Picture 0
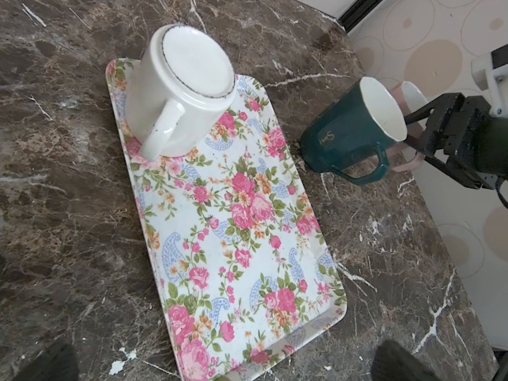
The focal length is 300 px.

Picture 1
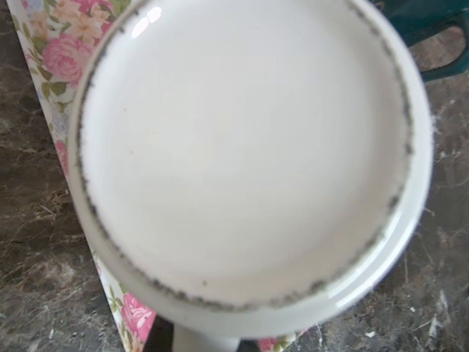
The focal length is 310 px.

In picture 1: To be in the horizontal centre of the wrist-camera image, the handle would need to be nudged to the left.
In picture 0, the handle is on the left.
